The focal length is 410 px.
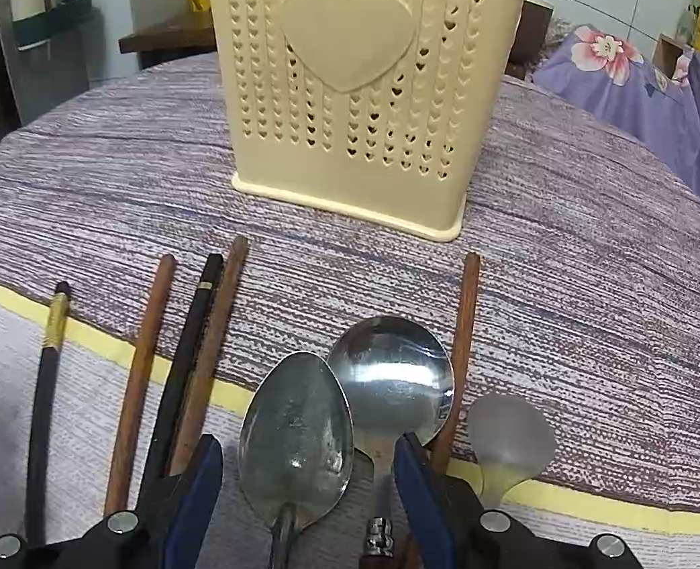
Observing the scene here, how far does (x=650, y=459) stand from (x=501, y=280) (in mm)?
115

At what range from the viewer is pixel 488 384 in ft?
0.511

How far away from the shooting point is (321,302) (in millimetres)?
177

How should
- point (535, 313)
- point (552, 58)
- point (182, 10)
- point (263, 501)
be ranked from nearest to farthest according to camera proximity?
point (263, 501) → point (535, 313) → point (552, 58) → point (182, 10)

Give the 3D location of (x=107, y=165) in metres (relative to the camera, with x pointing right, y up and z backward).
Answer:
(-0.171, 0.092, -0.252)

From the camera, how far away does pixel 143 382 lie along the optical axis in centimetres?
13.8

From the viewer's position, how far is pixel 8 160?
0.887ft

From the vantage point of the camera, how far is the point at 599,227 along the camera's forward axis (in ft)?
0.819

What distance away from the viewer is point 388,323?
0.484ft

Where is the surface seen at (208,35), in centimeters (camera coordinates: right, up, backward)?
(-25.5, 49.3, -66.3)

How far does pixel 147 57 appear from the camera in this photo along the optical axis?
0.754m

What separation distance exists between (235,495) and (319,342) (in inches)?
2.70

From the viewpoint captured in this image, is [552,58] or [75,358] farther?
[552,58]

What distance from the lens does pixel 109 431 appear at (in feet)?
0.409

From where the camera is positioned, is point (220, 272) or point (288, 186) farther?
point (288, 186)

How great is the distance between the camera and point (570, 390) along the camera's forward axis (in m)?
0.157

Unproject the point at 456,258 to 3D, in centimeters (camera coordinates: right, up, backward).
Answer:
(5.4, 1.4, -20.6)

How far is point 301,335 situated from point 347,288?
0.109ft

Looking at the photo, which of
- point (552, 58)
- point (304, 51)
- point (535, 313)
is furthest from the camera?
point (552, 58)

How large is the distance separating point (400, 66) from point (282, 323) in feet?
0.396

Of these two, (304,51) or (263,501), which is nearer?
(263,501)

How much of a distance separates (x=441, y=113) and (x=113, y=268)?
0.171 meters
